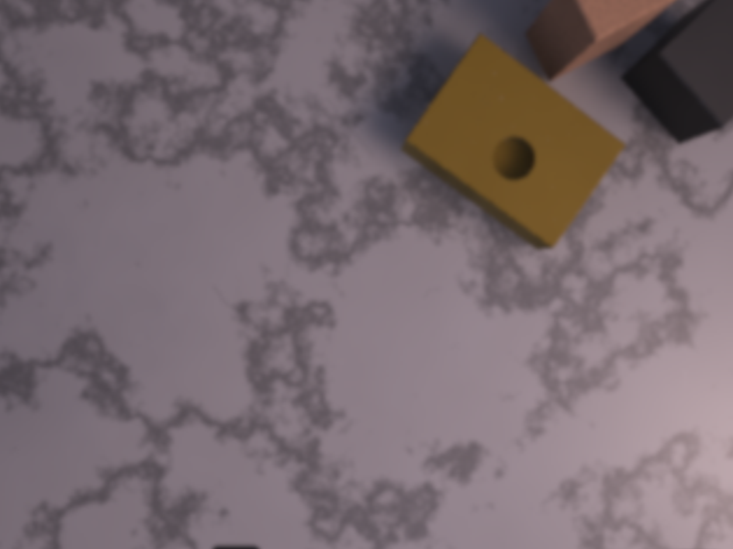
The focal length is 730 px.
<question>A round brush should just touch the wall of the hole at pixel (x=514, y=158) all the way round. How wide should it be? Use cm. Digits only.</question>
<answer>1.6</answer>
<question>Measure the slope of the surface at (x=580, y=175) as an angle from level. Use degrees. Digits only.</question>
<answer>0</answer>
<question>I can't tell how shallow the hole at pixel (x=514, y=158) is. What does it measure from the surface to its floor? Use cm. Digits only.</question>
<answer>0.9</answer>
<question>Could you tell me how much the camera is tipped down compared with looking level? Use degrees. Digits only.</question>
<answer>88</answer>
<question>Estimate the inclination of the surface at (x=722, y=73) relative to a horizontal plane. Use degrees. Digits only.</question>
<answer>0</answer>
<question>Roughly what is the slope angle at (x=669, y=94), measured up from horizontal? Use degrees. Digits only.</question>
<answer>90</answer>
